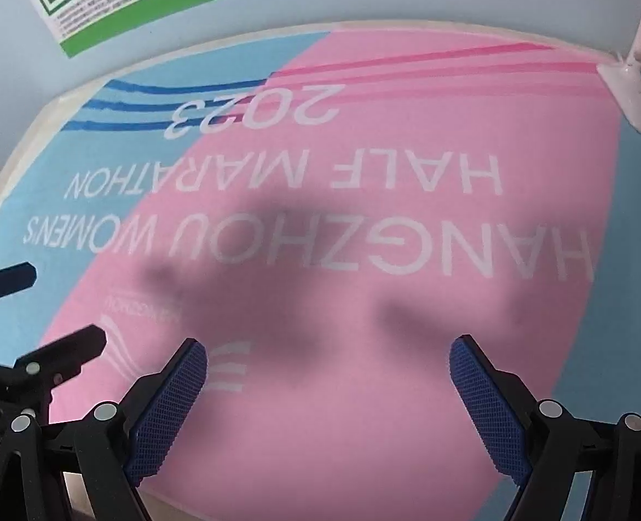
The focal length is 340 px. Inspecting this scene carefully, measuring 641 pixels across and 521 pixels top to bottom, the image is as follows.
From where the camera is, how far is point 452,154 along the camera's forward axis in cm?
27.2

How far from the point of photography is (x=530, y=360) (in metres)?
0.19

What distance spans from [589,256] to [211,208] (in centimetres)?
33.1

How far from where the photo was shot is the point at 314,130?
31.4 centimetres

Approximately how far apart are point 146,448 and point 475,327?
0.672 feet

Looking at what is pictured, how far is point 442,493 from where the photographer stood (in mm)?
165

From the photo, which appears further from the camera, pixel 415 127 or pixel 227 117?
pixel 227 117

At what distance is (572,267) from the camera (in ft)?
0.68

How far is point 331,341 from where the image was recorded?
0.22 meters

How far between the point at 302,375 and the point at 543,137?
0.31 meters

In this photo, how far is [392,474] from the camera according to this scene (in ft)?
0.58

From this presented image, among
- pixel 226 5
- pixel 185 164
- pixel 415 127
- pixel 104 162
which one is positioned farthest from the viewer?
pixel 226 5

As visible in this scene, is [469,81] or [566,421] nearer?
[566,421]

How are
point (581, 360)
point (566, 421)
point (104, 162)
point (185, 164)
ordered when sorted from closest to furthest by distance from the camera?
point (566, 421)
point (581, 360)
point (185, 164)
point (104, 162)

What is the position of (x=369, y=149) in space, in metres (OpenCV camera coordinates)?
(0.044, -0.100, 0.290)

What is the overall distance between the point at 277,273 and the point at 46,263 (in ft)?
1.06

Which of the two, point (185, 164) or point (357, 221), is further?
point (185, 164)

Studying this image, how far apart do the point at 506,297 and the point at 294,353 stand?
0.508ft

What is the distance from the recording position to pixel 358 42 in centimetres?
38.0

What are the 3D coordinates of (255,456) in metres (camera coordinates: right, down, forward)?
(-0.045, 0.134, 0.198)

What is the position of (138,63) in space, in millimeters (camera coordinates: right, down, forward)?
(-368, -391, 515)

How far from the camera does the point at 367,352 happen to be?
21.6 centimetres

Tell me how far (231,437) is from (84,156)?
0.45 metres
